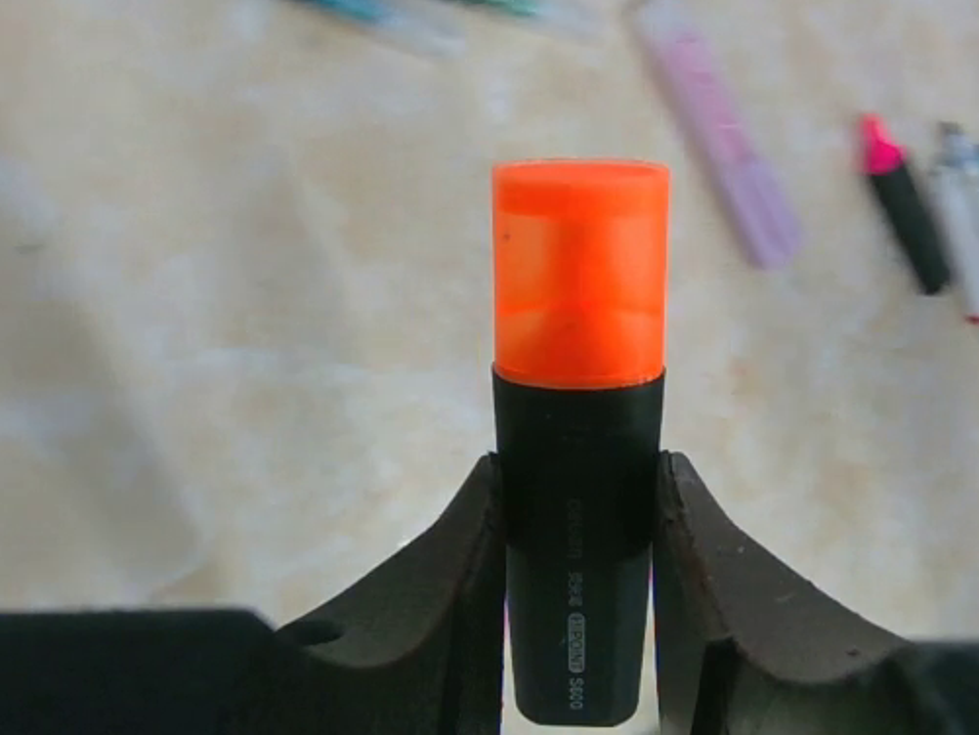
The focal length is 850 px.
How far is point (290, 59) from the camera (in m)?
0.253
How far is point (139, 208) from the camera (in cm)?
22.4
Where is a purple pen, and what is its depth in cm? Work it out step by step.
Position in the image: (755, 202)
Edge pixels: (651, 0), (785, 261)
Apparent size = sqrt((785 - 651)^2 + (261 - 0)^2) = 293 px
True size ≈ 11.8 cm
Depth = focal length * true size / apparent size = 850 * 11.8 / 293 = 34.2 cm
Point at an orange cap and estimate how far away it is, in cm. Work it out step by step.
Position in the image: (577, 208)
Edge pixels: (495, 274), (665, 274)
Apparent size = 665 - 495 = 170 px
True size ≈ 2.6 cm
Depth = focal length * true size / apparent size = 850 * 2.6 / 170 = 13.0 cm
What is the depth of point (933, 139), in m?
0.461
